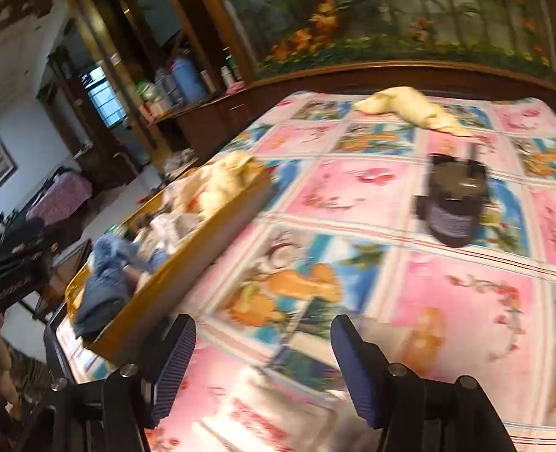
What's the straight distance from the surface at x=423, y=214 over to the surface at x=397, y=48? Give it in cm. 118.9 centimetres
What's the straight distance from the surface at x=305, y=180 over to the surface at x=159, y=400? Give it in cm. 31.4 centimetres
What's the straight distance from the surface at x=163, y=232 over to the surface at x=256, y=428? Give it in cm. 21.7 centimetres
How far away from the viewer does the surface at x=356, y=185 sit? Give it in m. 0.301 metres
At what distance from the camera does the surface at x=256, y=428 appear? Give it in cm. 12.9 centimetres
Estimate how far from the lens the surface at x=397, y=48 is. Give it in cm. 93.5 centimetres
